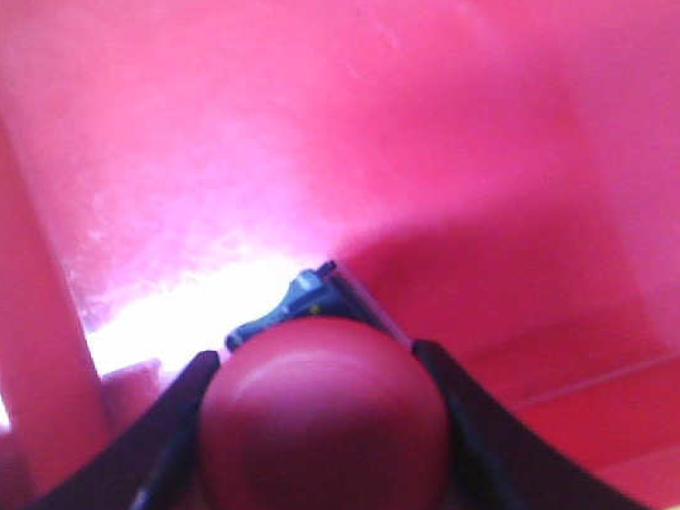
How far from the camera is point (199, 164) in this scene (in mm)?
186

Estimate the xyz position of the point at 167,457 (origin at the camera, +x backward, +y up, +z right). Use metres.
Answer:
(-0.078, -0.025, -0.022)

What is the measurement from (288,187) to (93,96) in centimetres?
6.6

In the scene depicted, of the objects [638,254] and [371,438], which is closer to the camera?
[371,438]

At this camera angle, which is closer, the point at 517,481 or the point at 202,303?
the point at 517,481

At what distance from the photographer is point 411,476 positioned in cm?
8.8

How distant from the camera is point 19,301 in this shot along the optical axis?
0.177 meters

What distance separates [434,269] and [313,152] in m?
0.050

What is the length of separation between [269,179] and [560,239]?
0.282 ft

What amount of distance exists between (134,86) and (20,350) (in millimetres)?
83

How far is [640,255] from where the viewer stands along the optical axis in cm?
18.0

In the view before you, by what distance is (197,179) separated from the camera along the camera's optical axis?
18.6cm

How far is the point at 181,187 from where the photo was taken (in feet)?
0.611

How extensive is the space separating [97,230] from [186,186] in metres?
0.031

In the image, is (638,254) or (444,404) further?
(638,254)

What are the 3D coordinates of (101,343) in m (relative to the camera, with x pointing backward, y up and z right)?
(-0.189, -0.027, -0.073)

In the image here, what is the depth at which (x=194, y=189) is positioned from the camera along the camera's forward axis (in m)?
0.186

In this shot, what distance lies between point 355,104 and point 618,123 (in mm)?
75

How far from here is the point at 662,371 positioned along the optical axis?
175mm

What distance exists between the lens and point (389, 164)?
0.183m

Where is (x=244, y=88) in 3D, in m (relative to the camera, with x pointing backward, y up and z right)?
(-0.185, 0.050, -0.029)
